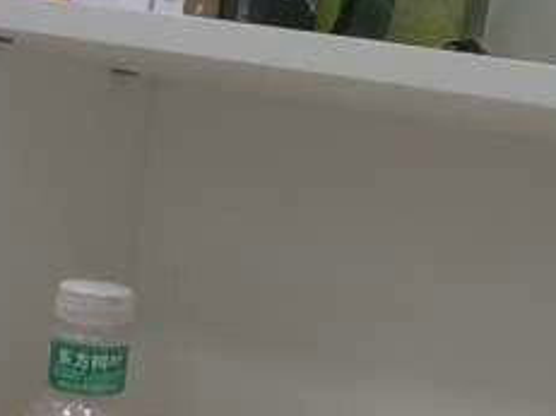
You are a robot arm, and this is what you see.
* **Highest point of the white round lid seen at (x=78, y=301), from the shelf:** 20.3 cm
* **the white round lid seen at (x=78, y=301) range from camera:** 49.8 cm
